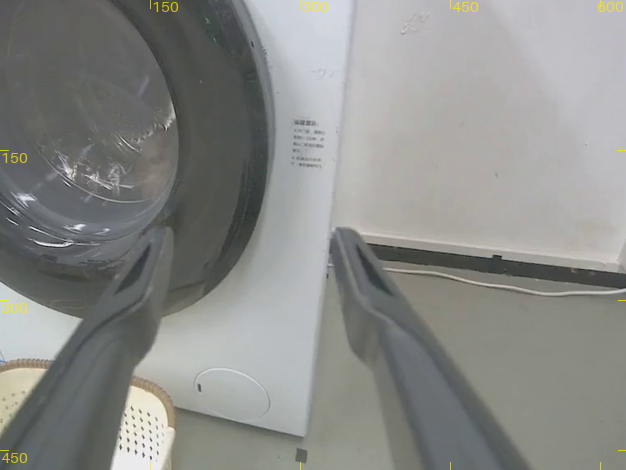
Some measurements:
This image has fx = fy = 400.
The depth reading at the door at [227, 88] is 0.314 meters.
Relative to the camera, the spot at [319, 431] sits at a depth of 0.652 meters.
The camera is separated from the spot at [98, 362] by 0.067 meters.
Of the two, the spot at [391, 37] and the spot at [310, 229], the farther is the spot at [391, 37].
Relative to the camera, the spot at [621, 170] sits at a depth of 0.922 meters.
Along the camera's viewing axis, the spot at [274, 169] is 0.396 meters out.
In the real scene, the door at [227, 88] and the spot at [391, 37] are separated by 0.620 meters, point to point.
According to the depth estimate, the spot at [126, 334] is 0.076 meters from the camera.
